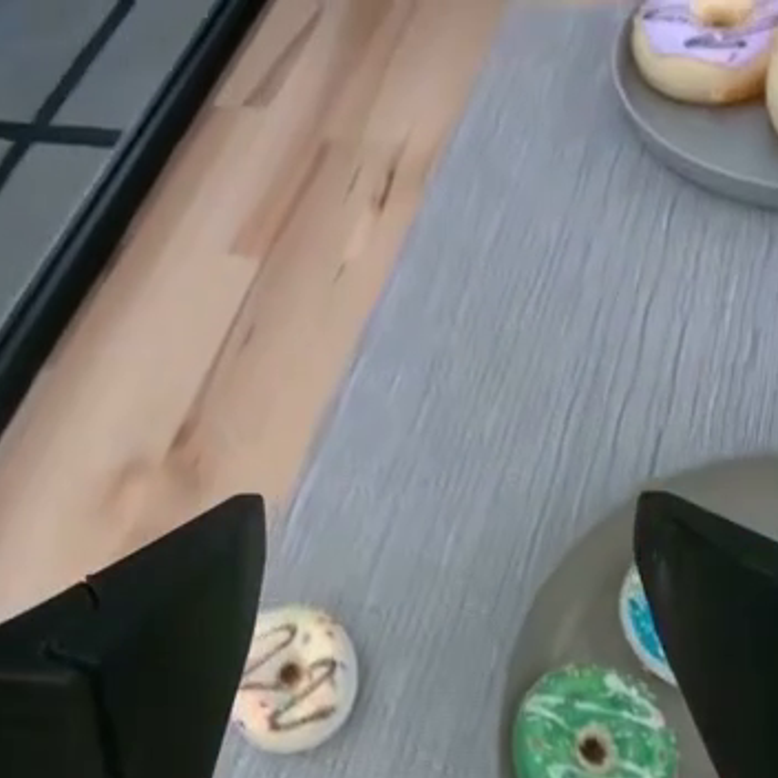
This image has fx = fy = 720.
1. To slide the grey plate located at (717, 142) toward the centre of the photo, which side of it should you push on, left or right? Format: JSON
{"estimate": "right"}
2. Which way should the wrist camera pan, right or left, to push the green donut out of the image soonest? Format: JSON
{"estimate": "left"}
